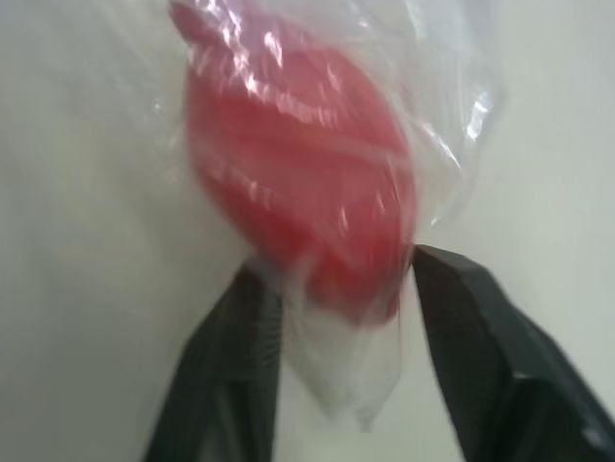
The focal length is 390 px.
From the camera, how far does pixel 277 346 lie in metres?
0.07

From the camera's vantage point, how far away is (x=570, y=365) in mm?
63

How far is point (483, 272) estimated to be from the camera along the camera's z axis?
0.08 metres

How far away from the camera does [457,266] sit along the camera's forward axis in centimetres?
7.8

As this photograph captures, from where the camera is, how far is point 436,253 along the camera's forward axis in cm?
8.3

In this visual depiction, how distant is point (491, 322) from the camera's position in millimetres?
64

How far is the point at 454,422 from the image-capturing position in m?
0.08

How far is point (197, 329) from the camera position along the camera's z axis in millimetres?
71
